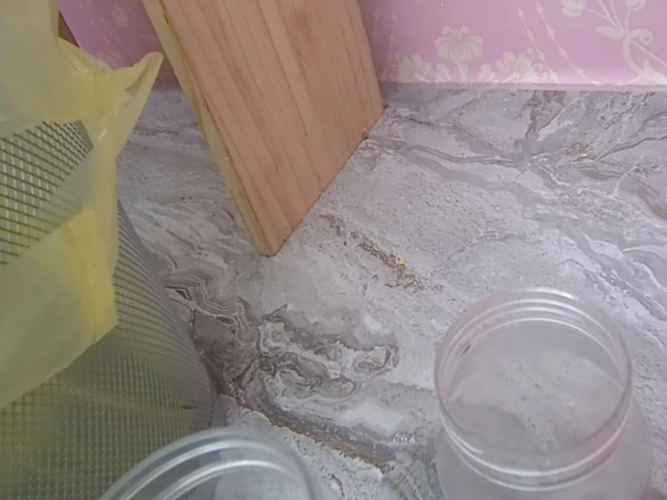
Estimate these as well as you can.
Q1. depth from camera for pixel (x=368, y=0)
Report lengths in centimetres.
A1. 60.4cm.

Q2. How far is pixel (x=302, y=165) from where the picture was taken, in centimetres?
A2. 48.2cm.

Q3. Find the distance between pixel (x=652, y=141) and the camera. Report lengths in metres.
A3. 0.436m.

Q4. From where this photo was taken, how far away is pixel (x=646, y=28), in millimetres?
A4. 487mm.

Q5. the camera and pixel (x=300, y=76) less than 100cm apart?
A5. Yes.

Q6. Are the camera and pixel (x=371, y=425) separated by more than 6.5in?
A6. Yes.

